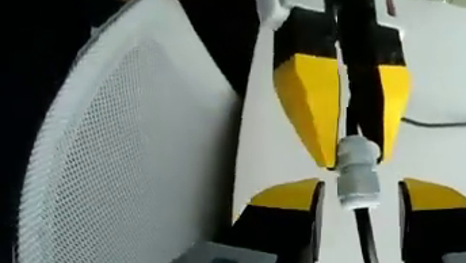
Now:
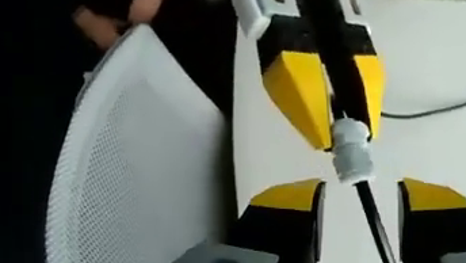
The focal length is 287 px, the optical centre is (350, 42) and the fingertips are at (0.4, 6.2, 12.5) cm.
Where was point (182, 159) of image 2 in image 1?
[183, 137]
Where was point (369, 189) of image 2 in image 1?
[368, 217]
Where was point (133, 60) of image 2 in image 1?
[146, 22]
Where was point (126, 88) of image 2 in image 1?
[135, 50]
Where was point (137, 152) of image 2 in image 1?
[139, 119]
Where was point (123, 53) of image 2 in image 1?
[136, 13]
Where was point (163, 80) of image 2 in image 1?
[176, 49]
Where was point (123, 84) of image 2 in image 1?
[133, 45]
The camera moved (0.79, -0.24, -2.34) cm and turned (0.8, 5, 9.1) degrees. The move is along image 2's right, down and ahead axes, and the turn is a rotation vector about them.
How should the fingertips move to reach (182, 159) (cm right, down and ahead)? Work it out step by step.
In image 1: (183, 137)
Lens distortion: too large to triangulate
Depth by eye: about 26.9 cm
Right of the camera: about -19.3 cm
Down from the camera: about 13.4 cm
Offset = (right, down, depth) - fingertips = (-19.3, 13.4, 26.9) - (0.4, 6.2, 12.5) = (-19.7, 7.2, 14.4) cm
Between the fingers? no
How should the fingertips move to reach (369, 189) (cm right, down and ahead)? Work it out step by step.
In image 1: (368, 217)
Lens distortion: too large to triangulate
Depth by eye: about 12.5 cm
Right of the camera: about 0.9 cm
Down from the camera: about 7.0 cm
Offset = (right, down, depth) - fingertips = (0.9, 7.0, 12.5) - (0.4, 6.2, 12.5) = (0.5, 0.8, 0.0) cm
Between the fingers? yes
